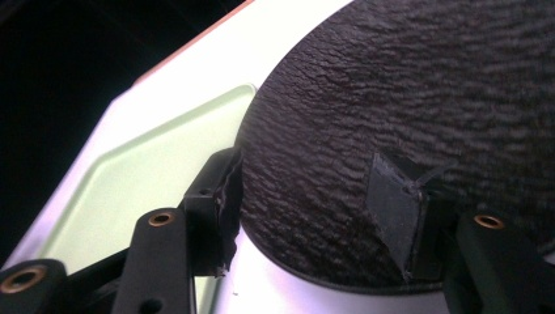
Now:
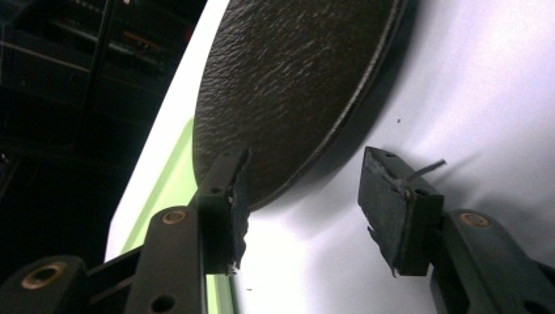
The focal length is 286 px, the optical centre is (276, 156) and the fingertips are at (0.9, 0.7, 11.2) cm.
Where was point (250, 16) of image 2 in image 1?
[371, 34]
